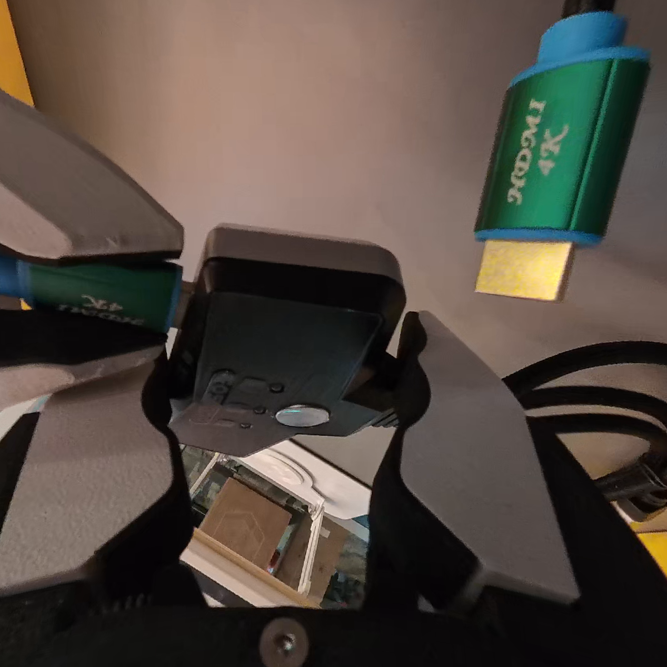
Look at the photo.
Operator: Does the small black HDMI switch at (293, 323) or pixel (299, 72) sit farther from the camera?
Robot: Pixel (299, 72) is further away.
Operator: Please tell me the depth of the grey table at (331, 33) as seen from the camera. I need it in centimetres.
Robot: It's 14.5 centimetres away.
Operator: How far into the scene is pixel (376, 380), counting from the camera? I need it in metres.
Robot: The camera is 0.107 metres from pixel (376, 380).
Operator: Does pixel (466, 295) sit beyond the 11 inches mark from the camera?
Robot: no
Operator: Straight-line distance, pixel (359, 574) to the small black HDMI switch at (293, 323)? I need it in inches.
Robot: Close to 216.2 inches.
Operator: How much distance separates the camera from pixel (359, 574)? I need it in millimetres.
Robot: It's roughly 4816 millimetres from the lens.
